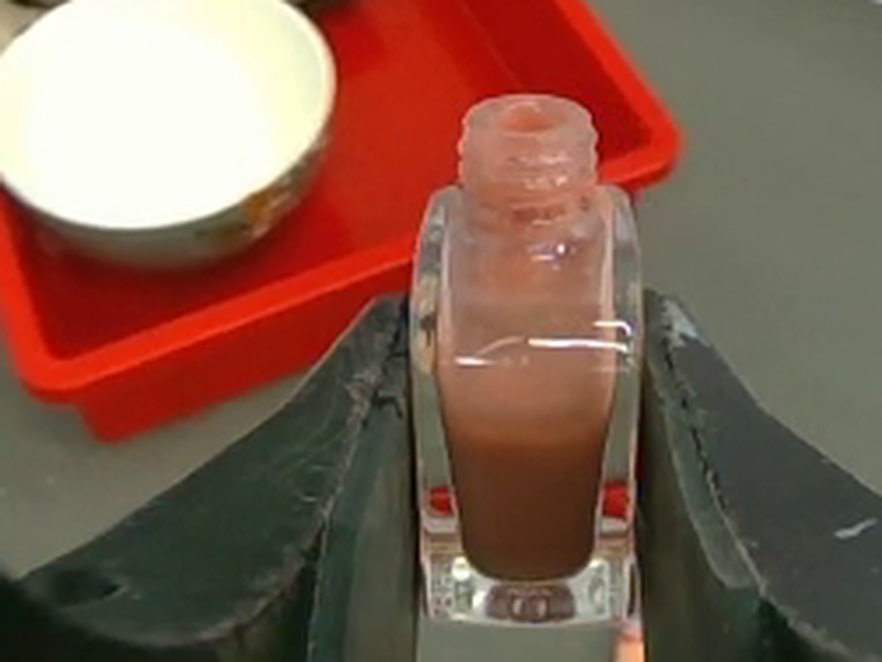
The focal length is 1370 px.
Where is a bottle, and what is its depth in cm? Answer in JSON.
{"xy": [523, 288], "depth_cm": 11.7}
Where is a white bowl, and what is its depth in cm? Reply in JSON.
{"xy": [159, 113], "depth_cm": 64.7}
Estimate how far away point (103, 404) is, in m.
0.547
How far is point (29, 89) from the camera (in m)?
0.624
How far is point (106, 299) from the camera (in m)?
0.616
